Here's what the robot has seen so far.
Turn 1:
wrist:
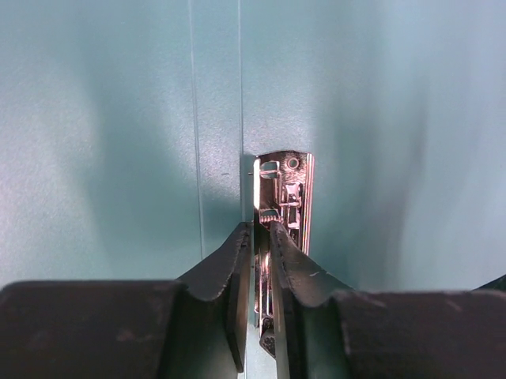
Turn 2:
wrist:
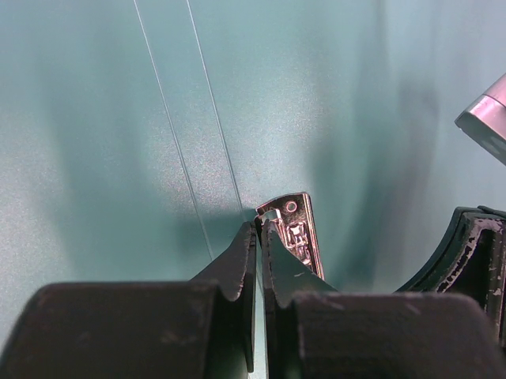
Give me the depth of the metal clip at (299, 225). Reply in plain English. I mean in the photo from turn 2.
Depth: 15.9 centimetres.
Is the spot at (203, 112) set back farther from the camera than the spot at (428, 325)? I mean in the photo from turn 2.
yes
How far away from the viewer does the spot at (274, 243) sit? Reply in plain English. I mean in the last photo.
Somewhere near 11.3 centimetres.
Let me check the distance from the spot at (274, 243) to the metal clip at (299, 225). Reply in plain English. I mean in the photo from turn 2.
~4.9 centimetres
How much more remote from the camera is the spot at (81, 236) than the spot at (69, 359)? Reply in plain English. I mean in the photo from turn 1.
That's about 9.6 centimetres.
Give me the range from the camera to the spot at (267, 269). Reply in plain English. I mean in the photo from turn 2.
Somewhere near 8.9 centimetres.
